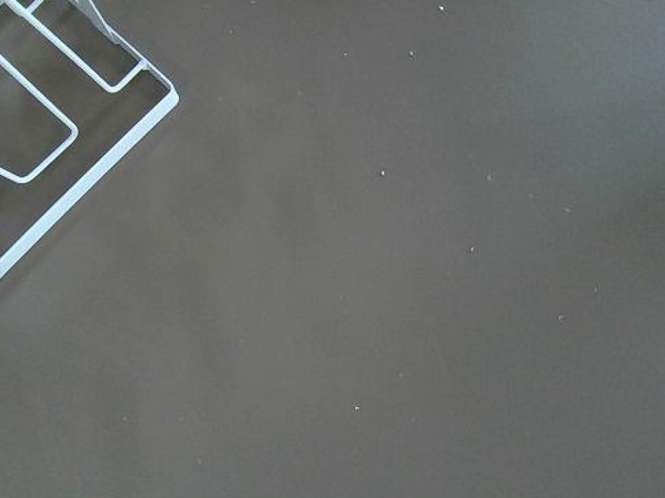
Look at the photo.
Input: In this picture, how far from the camera is the spot at (346, 383)? A rough figure will do.
Output: around 34 cm
Input: In this picture, how far from the camera is the spot at (434, 277)? A rough figure will do.
Output: around 36 cm
Input: In this picture, how far from the camera is the spot at (125, 376)? A rough figure will do.
Output: around 34 cm
Input: In this picture, how far from the camera is the spot at (164, 196)? A rough figure will do.
Output: around 36 cm
Input: In this picture, how far from the camera is the spot at (7, 139)? A rough figure will do.
Output: around 37 cm
Input: In this picture, how far from the camera is the spot at (80, 487)? A rough figure will do.
Output: around 33 cm
Input: Is the spot at (340, 251) less than 54 cm away from where the picture was taken? Yes or no?
Output: yes
